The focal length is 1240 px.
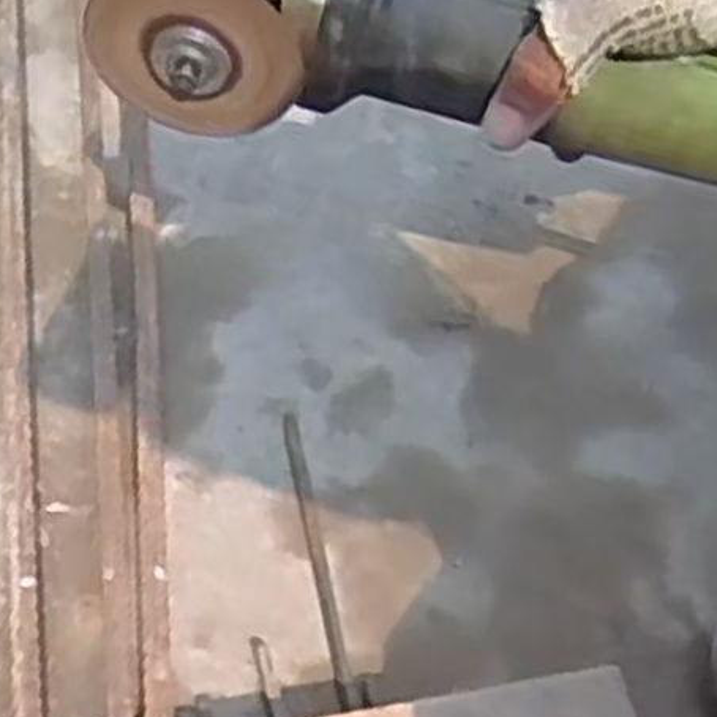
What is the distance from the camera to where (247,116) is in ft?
1.640

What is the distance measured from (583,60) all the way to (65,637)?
0.381m

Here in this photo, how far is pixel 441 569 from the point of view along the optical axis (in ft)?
2.213

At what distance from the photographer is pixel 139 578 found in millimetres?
576

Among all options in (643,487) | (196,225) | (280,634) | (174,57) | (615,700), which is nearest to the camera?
(174,57)

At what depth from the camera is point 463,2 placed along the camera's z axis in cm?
49.3

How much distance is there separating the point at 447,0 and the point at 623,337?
33.6 cm

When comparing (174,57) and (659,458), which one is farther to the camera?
(659,458)

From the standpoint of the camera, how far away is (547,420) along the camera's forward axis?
0.737 meters

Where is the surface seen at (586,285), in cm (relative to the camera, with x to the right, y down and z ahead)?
(14.9, -4.7, 81.5)

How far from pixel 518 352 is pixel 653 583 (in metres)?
0.170

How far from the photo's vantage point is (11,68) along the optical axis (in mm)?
758

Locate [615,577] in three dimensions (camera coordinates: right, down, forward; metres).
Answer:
(0.141, 0.120, 0.678)

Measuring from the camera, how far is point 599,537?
0.693 metres

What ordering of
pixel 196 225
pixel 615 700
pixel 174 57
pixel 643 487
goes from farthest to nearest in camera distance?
1. pixel 196 225
2. pixel 643 487
3. pixel 615 700
4. pixel 174 57

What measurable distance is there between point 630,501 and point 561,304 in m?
0.152

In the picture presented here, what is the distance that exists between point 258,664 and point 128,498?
112mm

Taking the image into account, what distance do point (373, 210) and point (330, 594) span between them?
11.62 inches

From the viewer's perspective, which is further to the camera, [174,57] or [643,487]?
[643,487]

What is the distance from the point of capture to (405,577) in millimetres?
668

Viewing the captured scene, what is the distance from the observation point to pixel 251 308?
0.771m

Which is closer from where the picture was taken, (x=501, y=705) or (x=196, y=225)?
(x=501, y=705)

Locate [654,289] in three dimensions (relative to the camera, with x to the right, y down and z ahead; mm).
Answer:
(191, -44, 807)
